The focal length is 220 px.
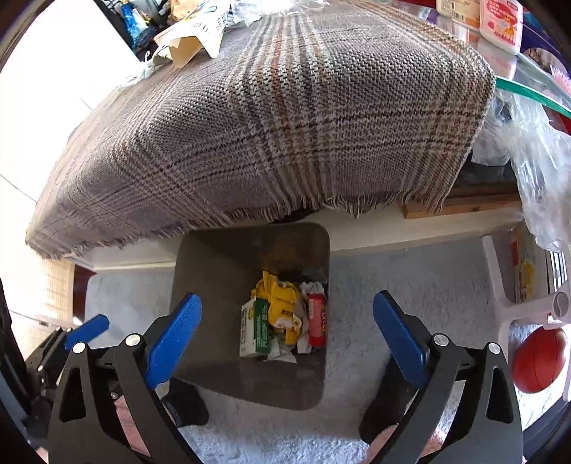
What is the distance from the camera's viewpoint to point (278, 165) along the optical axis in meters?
0.161

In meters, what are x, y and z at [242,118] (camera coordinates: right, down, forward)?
(-0.026, -0.070, 0.117)

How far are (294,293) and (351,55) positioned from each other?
0.195m

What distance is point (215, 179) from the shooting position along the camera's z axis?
0.173 meters

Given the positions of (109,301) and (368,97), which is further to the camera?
(109,301)

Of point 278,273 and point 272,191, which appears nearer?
point 272,191

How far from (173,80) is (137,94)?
9.7 centimetres

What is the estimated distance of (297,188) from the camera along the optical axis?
0.193 m

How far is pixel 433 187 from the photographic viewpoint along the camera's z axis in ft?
0.545

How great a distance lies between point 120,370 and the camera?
4.6 cm

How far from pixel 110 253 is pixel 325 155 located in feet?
2.479

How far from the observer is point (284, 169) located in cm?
16.7

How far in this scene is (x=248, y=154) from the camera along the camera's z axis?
14.8cm

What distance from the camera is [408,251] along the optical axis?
0.390 meters

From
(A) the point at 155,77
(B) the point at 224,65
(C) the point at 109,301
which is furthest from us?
(C) the point at 109,301

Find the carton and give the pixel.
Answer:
(255, 329)

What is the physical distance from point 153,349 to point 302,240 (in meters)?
0.181

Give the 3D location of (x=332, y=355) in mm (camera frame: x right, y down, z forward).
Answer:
(91, 230, 369)
